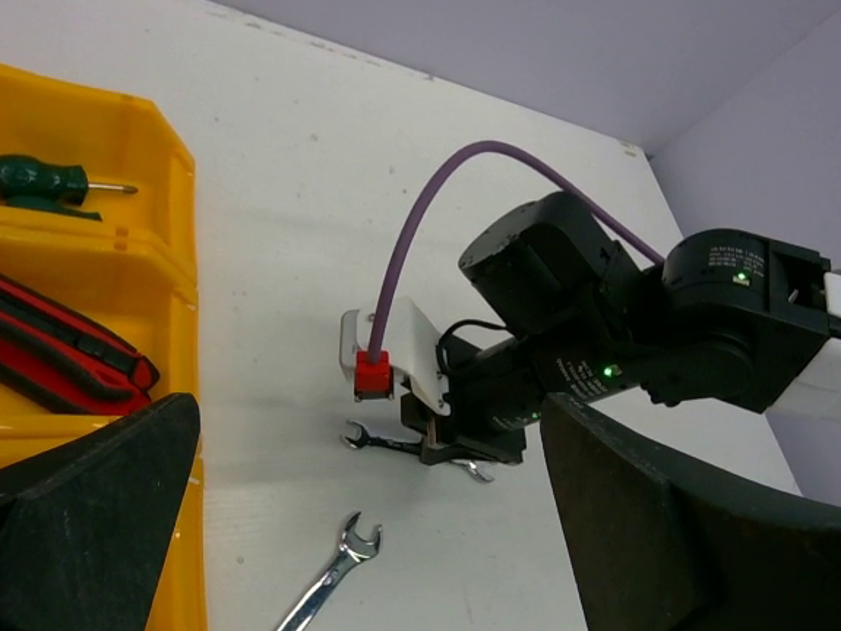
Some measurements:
If the gripper were lined up over the silver open-end wrench seen at (354, 549) but meant to reach the green screwdriver seen at (21, 176), which way should it shift in the image, left or right?
Left.
Suppose the image is cut down the middle and the two halves trade places. Would the part of the yellow tray seen at (125, 271) then sit in the left-hand half?
No.
If a plate must go to the right of both the silver open-end wrench seen at (354, 549) and the green screwdriver seen at (21, 176) in the image, which one must it go beside, the green screwdriver seen at (21, 176) or the silver open-end wrench seen at (354, 549)?
The silver open-end wrench.
